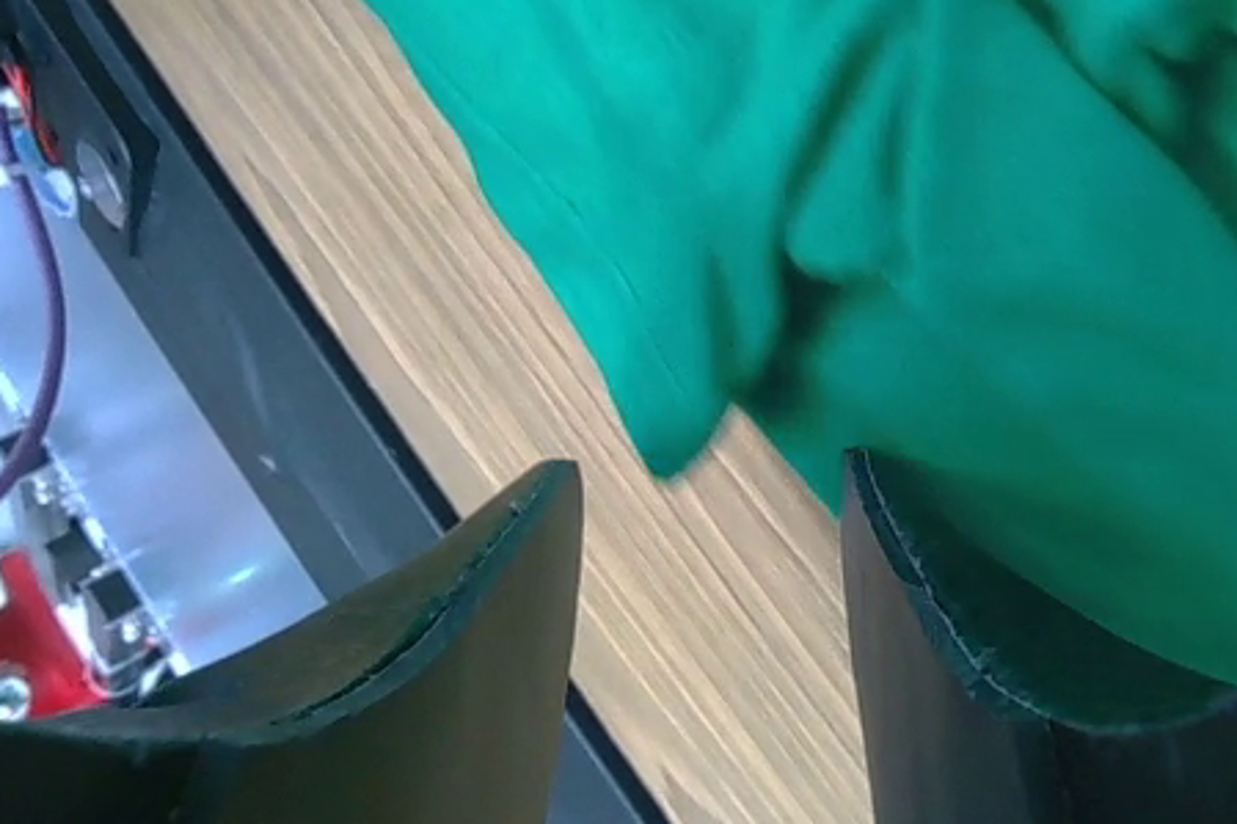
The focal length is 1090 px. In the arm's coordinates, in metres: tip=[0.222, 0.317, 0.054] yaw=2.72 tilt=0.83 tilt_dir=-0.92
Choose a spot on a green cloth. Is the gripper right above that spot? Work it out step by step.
Green cloth: at (1056, 86)
Where the gripper would land: (720, 468)
Offset right in the picture ≈ 0.038 m
Offset up in the picture ≈ 0.059 m
Picture right, in the arm's axes = (cos(yaw), sin(yaw)) = (cos(2.72), sin(2.72)) = (-0.912, 0.409)
Picture up, in the arm's axes = (-sin(yaw), cos(yaw)) = (-0.409, -0.912)
Move = offset right * picture right + offset up * picture up = 0.038 * (-0.912, 0.409) + 0.059 * (-0.409, -0.912) = (-0.059, -0.038) m
Goal = tip + move = (0.222, 0.317) + (-0.059, -0.038) = (0.163, 0.279) m
Distance to move = sqrt((-0.059)^2 + (-0.038)^2) = 0.070 m
Lined up (within 0.02 m)? 0.070 >= 0.02, so no
